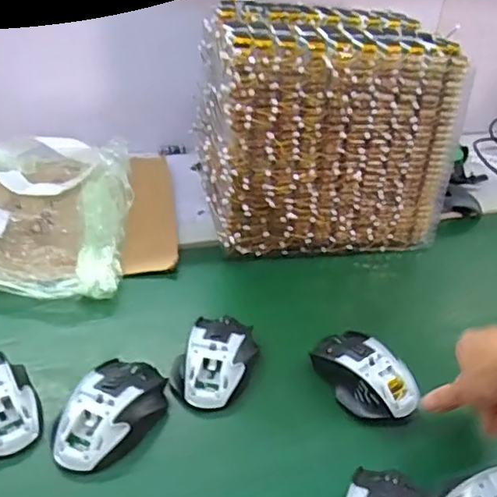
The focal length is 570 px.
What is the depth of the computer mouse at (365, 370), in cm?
56.2
